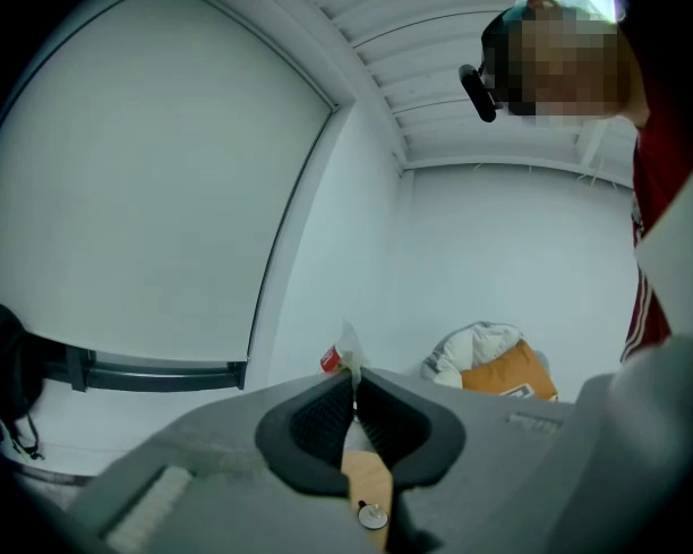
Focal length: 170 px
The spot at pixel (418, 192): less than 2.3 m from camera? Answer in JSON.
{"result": true}
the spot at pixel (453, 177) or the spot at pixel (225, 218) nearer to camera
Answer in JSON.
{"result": "spot at pixel (225, 218)"}
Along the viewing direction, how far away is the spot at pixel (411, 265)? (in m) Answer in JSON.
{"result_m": 1.54}
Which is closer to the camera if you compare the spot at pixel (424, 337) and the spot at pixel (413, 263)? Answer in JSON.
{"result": "spot at pixel (424, 337)"}
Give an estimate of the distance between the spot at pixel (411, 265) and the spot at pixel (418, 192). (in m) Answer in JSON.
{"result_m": 0.85}
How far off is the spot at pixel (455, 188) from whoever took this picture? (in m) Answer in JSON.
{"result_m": 1.46}
